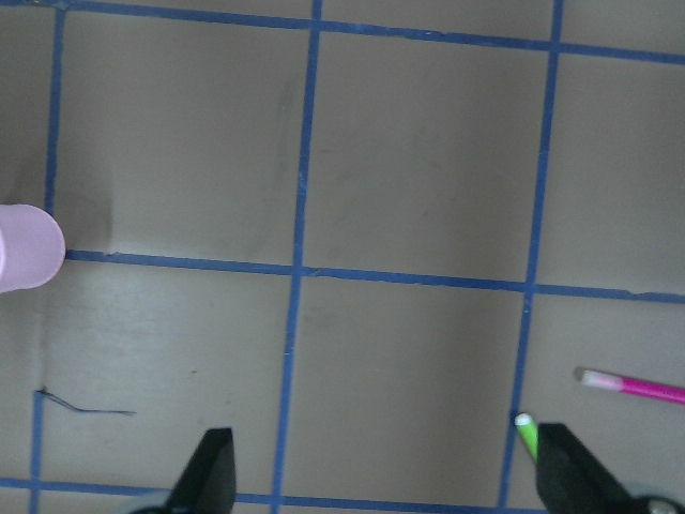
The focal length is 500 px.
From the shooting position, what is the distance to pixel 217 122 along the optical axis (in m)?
0.486

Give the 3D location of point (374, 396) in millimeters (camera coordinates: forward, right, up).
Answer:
(513, 30, -144)

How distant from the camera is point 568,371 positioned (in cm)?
51.8

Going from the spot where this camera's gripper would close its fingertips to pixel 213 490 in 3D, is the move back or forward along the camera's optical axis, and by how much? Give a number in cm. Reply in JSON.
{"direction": "back", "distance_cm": 3.7}

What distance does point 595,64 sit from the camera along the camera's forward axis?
495mm

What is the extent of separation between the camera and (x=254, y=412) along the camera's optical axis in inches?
20.06

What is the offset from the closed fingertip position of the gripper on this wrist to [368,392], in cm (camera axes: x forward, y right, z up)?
(35.2, 1.3, -8.2)

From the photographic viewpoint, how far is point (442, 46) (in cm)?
48.8

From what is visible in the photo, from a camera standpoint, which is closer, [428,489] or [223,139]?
[223,139]

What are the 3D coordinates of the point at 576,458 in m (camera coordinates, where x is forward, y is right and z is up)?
(0.123, 0.057, -0.050)

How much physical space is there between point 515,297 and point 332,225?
20.1 centimetres

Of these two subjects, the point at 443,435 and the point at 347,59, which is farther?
the point at 443,435

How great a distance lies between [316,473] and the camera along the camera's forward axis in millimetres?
517

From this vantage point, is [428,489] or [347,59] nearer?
[347,59]

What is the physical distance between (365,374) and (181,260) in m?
0.218

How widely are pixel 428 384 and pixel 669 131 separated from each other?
35.6cm

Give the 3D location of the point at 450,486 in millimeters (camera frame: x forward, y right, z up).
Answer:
(523, 111, -241)

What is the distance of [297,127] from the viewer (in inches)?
19.27

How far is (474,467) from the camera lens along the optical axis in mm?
522

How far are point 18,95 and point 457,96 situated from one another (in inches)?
16.78

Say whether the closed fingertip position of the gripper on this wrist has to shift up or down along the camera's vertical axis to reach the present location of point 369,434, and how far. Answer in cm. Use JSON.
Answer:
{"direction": "down", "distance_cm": 12.6}

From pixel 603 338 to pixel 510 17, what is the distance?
339mm

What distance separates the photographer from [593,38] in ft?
1.615

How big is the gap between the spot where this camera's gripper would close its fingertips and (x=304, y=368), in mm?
356

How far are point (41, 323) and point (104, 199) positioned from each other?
0.140 m
